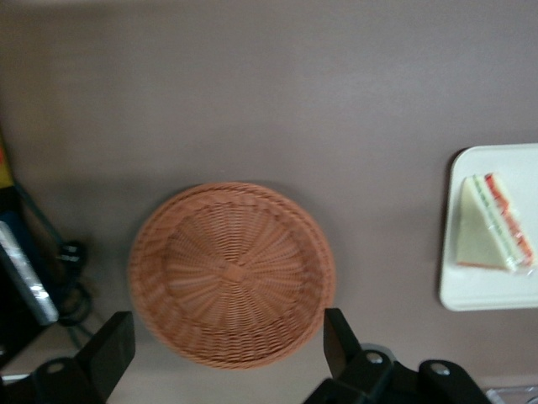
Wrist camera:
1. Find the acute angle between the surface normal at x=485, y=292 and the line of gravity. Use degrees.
1
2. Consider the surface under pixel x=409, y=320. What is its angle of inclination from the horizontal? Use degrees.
0
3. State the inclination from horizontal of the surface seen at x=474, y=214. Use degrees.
87
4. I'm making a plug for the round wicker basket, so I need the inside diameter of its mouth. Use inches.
10.8
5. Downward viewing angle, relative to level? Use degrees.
76
